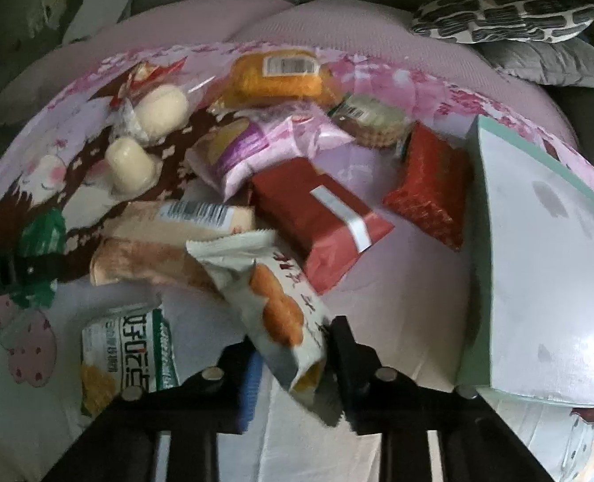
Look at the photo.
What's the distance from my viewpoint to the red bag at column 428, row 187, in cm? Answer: Roughly 16.7 cm from the viewpoint.
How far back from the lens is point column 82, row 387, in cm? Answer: The depth is 9.2 cm.
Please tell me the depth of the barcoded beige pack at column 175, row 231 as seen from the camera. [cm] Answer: Roughly 12.4 cm from the viewpoint.
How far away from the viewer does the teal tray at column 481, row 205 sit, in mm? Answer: The depth is 153 mm.
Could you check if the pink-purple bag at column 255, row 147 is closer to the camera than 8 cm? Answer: no
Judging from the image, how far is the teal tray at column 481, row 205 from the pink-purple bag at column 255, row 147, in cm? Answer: About 15.2 cm, straight-line.
